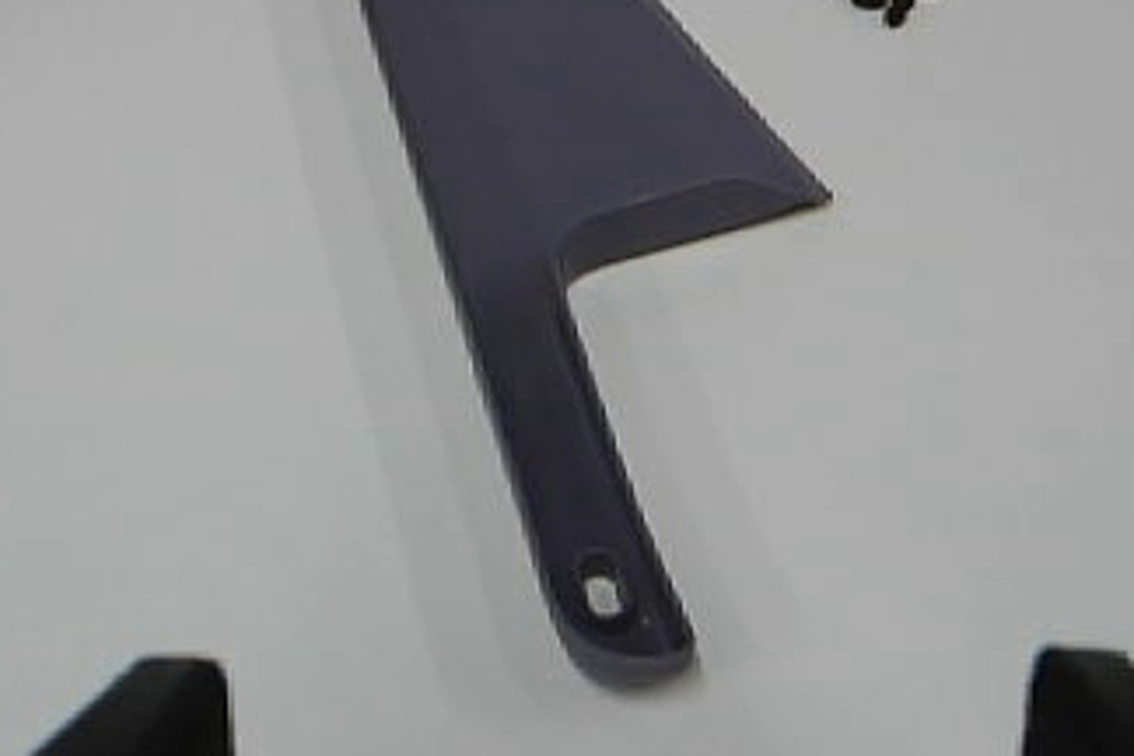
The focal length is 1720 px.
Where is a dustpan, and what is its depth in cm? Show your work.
Position in the image: (544, 138)
Opposite edges: (454, 290), (815, 176)
Span in the image = √((815 − 454)² + (290 − 176)²) = 379 px
Physical span ≈ 11.5 cm
Distance from the camera = focal length × physical span ÷ span in the image = 1720 × 11.5 ÷ 379 = 52.2 cm
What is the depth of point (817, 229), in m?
0.512
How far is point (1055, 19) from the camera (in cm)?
56.9
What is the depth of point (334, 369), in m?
0.488
